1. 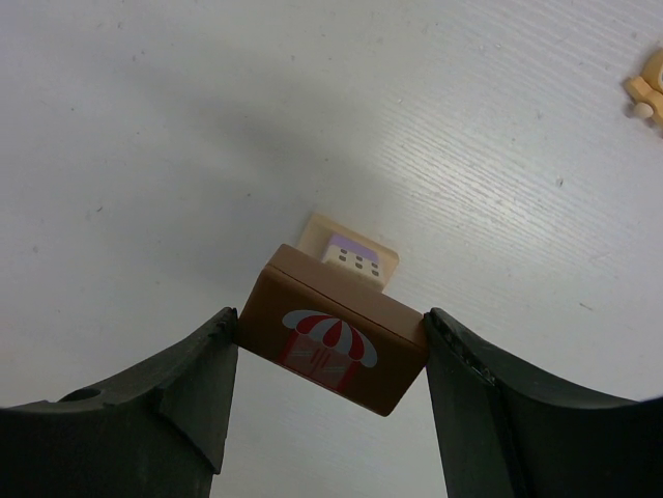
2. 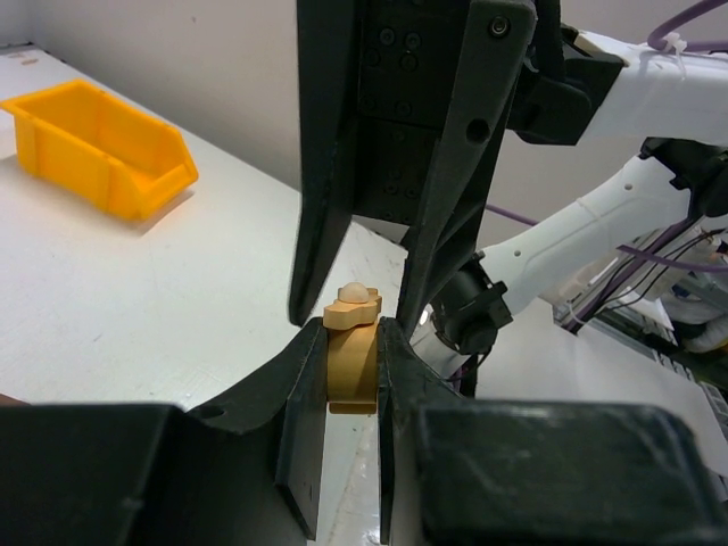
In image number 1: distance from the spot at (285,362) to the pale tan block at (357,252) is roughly 95 mm
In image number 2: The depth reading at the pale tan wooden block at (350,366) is 130 mm.
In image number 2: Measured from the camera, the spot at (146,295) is 467 mm away.
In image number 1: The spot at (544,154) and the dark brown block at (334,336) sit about 182 mm from each other.
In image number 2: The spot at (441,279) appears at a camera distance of 185 mm.
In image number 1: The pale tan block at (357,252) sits 217 mm from the camera.
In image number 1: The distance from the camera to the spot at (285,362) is 135 mm.
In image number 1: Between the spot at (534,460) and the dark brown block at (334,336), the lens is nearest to the spot at (534,460).
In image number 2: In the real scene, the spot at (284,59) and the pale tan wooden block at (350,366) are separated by 677 mm, point to point.
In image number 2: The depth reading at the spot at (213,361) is 445 mm.
